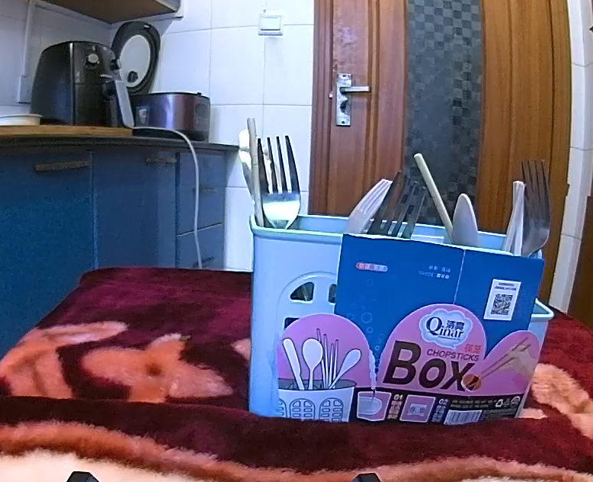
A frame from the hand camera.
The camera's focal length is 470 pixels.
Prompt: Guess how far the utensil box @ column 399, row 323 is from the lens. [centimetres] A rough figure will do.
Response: Roughly 24 centimeters from the viewpoint.

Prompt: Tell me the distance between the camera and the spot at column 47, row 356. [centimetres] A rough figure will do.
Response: Close to 30 centimeters.

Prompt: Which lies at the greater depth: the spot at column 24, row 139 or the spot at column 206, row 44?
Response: I think the spot at column 206, row 44.

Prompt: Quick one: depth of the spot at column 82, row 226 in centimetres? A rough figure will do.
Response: Somewhere near 87 centimeters.

